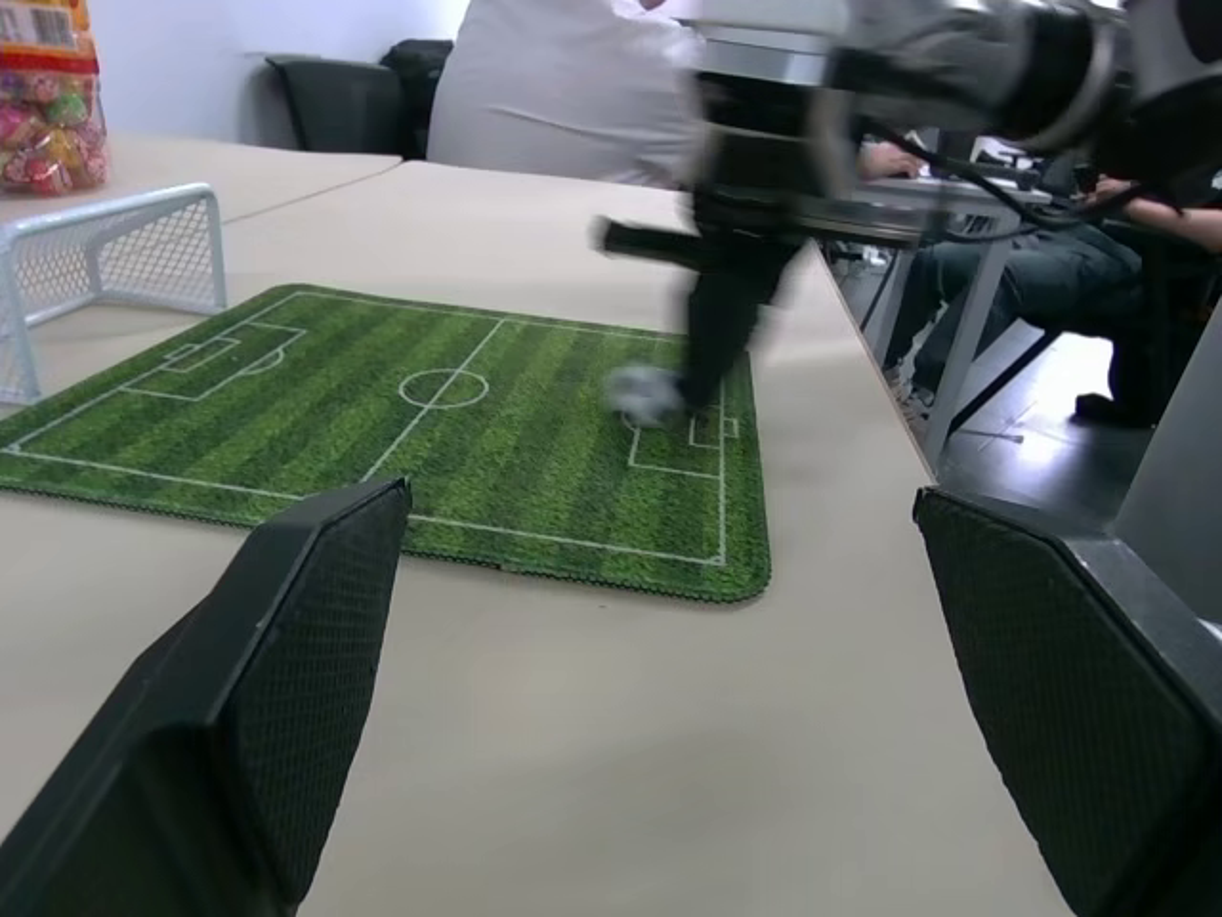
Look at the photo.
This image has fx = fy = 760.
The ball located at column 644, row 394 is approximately 2.7 cm in width.
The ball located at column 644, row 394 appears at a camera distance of 28.1 cm.
